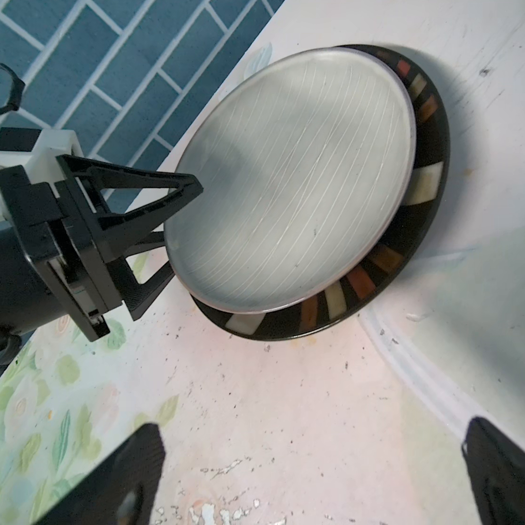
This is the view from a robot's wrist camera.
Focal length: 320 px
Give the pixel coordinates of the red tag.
I'd need a view that shows the red tag, and this one doesn't.
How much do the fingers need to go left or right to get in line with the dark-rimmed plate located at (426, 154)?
right: 74 millimetres
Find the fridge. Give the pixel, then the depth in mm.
I can't tell, because I don't see any fridge.
